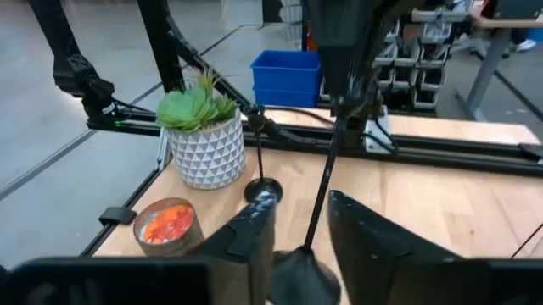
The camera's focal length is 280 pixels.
Query: Along the tool's pointing axis, how far past the tip is the emptied candle tin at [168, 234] in centimeters?
Result: 17.5 centimetres.
Query: If the gripper were to line up with the emptied candle tin, would it shift left or right?
Result: Left.
Query: Does the robot need to move its hand up or down, as its camera sees things, to point at the emptied candle tin?
Result: Down.
